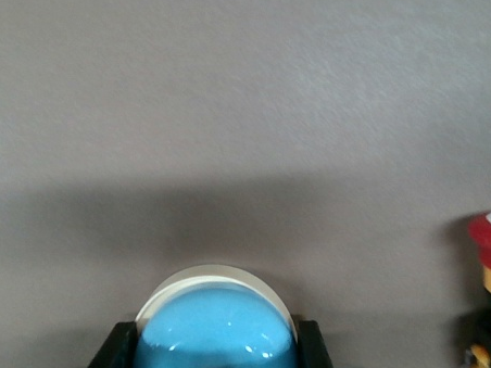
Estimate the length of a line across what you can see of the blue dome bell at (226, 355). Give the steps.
True span ≈ 5.3 cm
Opposite edges: (135, 355), (298, 355)
Span in pixels = 298 - 135 = 163 px
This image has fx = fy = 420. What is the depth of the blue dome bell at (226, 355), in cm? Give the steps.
Distance from the camera = focal length × true span / span in pixels = 420 × 5.3 / 163 = 13.7 cm
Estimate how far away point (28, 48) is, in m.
0.15
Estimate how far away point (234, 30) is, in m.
0.15
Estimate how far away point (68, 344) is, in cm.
16.0
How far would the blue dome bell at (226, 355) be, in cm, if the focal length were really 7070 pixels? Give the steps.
Distance from the camera = focal length × true span / span in pixels = 7070 × 5.3 / 163 = 229.9 cm
